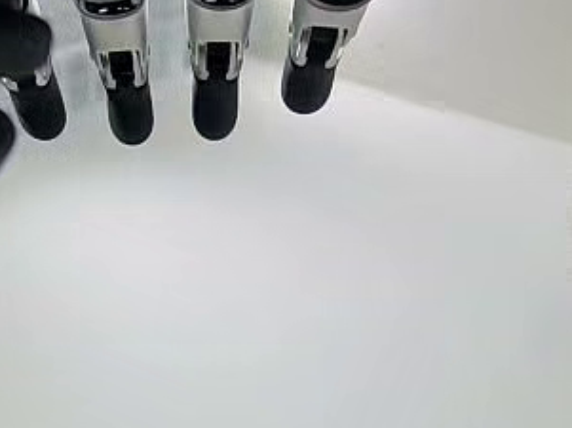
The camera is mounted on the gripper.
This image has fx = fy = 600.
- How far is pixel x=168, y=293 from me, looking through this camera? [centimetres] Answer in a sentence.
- The depth of pixel x=168, y=293 is 109.3 cm.
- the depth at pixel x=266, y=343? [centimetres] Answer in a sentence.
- The z-distance from the camera to pixel x=266, y=343 is 103.6 cm.
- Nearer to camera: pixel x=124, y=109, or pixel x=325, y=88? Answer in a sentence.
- Of pixel x=124, y=109 and pixel x=325, y=88, the one in front from the camera's view is pixel x=124, y=109.
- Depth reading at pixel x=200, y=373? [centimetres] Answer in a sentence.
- The z-distance from the camera to pixel x=200, y=373 is 96.7 cm.
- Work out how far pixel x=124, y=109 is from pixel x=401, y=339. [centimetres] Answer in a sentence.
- A straight line from pixel x=124, y=109 to pixel x=401, y=339 would be 97.7 cm long.
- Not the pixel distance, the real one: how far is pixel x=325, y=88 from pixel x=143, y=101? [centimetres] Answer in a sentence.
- Going straight from pixel x=325, y=88 to pixel x=143, y=101 covers 6.6 cm.
